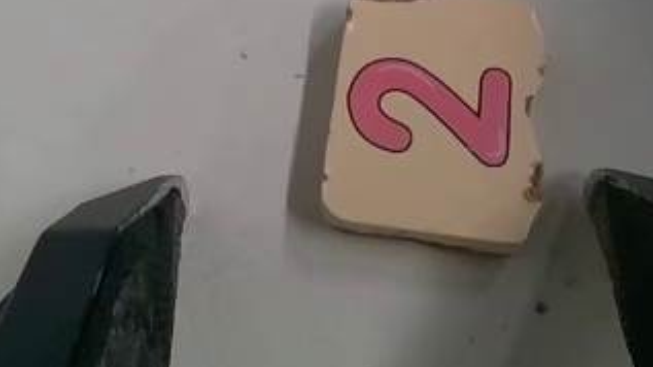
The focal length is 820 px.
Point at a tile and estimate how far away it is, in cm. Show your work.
Location: (433, 159)
Edges: (335, 102), (533, 130)
Apparent size = √((533 - 335)² + (130 - 102)²) = 200 px
True size ≈ 2.6 cm
Depth = focal length · true size / apparent size = 820 · 2.6 / 200 = 10.7 cm
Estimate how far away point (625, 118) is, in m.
0.111
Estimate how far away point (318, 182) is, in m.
0.106
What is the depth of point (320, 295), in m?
0.100
